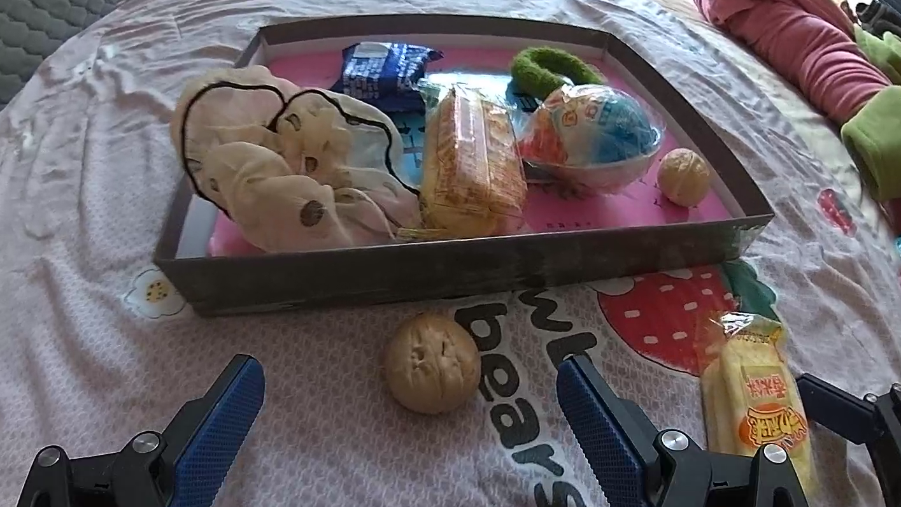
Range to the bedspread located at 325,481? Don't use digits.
One hundred eight millimetres
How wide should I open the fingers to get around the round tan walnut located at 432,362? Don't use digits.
Thirty-three millimetres
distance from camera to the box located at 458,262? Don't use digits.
One hundred forty millimetres
